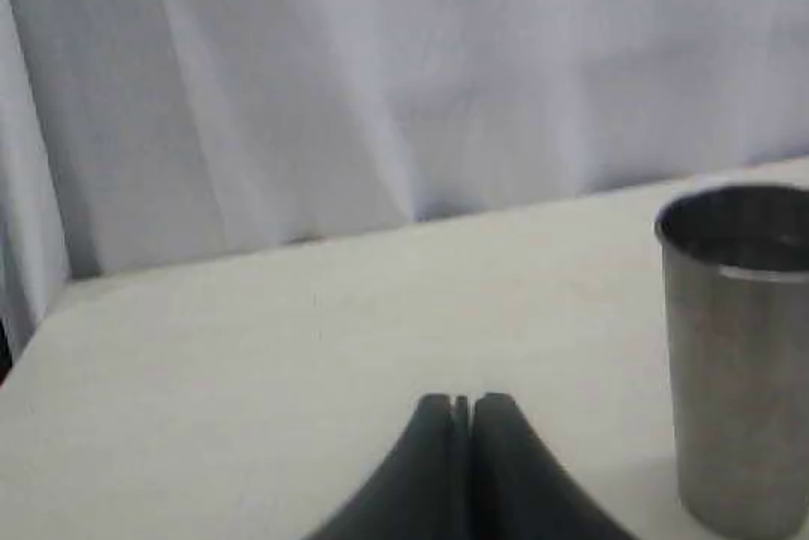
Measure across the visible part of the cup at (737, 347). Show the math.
Real size ~ 16.2 cm
Opposite edges: (689, 512), (786, 185)
Size in the image = sqrt((786 - 689)**2 + (512 - 185)**2) = 341 px
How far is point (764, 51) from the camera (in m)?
0.679
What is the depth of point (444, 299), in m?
0.588
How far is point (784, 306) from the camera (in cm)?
27.3
